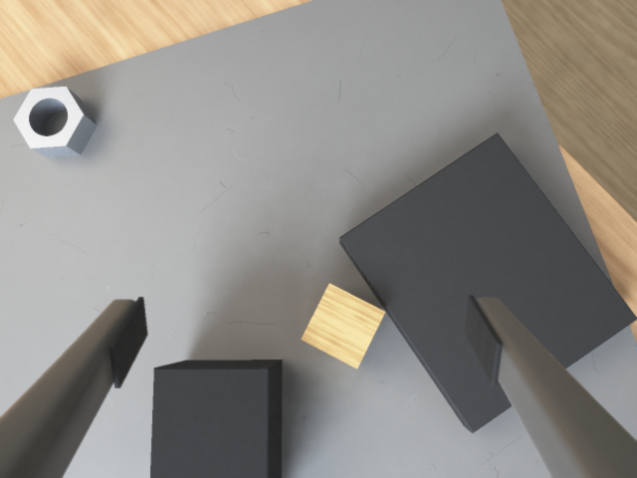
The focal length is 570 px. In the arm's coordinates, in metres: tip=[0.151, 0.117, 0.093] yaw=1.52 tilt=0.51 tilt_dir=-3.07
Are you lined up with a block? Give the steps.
Block: pixel (342, 326)
Going straight down, the gripper lands at: (327, 318)
Error right in the picture ≈ 0.008 m
Error up in the picture ≈ -0.004 m
Picture right, in the arm's axes = (cos(yaw), sin(yaw)) = (cos(1.52), sin(1.52)) = (0.051, 0.999)
Picture up, in the arm's axes = (-sin(yaw), cos(yaw)) = (-0.999, 0.051)
Move = error right · picture right + error up · picture up = 0.008 · (0.051, 0.999) + (-0.004) · (-0.999, 0.051) = (0.004, 0.008) m
New position = tip + move = (0.151, 0.117) + (0.004, 0.008) = (0.155, 0.125) m
Distance to move = √(0.004² + 0.008²) = 0.009 m
Lined up (within 0.02 m)? 0.009 < 0.02, so yes
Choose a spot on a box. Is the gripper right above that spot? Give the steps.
Box: pixel (217, 419)
Going straight down, the gripper lands at: (327, 318)
Error right in the picture ≈ -0.055 m
Error up in the picture ≈ -0.049 m
Picture right, in the arm's axes = (cos(yaw), sin(yaw)) = (cos(1.52), sin(1.52)) = (0.051, 0.999)
Picture up, in the arm's axes = (-sin(yaw), cos(yaw)) = (-0.999, 0.051)
Move = error right · picture right + error up · picture up = -0.055 · (0.051, 0.999) + (-0.049) · (-0.999, 0.051) = (0.046, -0.057) m
New position = tip + move = (0.151, 0.117) + (0.046, -0.057) = (0.197, 0.060) m
Distance to move = √(0.046² + (-0.057)²) = 0.073 m
Lined up (within 0.02 m)? 0.073 ≥ 0.02, so no
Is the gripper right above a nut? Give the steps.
Nut: pixel (42, 113)
Going straight down, the gripper lands at: (327, 318)
Error right in the picture ≈ -0.183 m
Error up in the picture ≈ 0.132 m
Picture right, in the arm's axes = (cos(yaw), sin(yaw)) = (cos(1.52), sin(1.52)) = (0.051, 0.999)
Picture up, in the arm's axes = (-sin(yaw), cos(yaw)) = (-0.999, 0.051)
Move = error right · picture right + error up · picture up = -0.183 · (0.051, 0.999) + 0.132 · (-0.999, 0.051) = (-0.141, -0.176) m
New position = tip + move = (0.151, 0.117) + (-0.141, -0.176) = (0.010, -0.059) m
Distance to move = √((-0.141)² + (-0.176)²) = 0.226 m
Lined up (within 0.02 m)? 0.226 ≥ 0.02, so no
